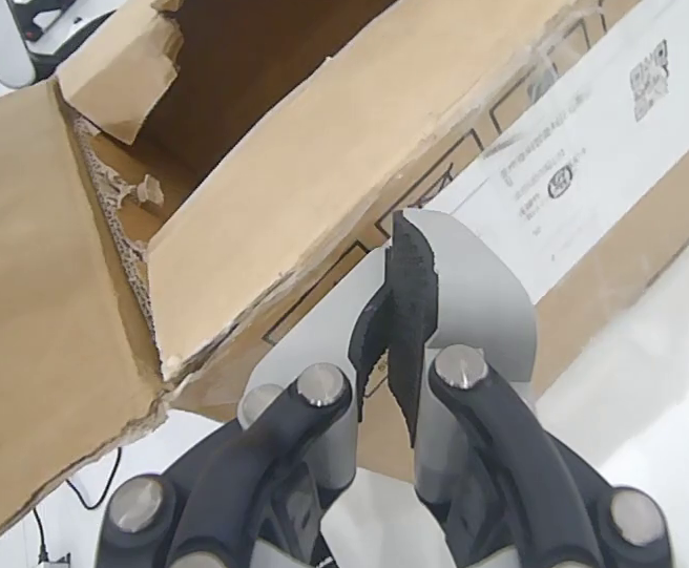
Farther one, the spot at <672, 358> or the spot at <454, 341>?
spot at <672, 358>
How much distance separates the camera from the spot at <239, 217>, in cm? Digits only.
15.3
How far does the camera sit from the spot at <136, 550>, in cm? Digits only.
6.8
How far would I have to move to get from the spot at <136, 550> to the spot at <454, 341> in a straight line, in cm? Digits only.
5.8
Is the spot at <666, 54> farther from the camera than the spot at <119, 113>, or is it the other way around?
spot at <119, 113>
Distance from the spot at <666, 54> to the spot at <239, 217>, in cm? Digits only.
14.0
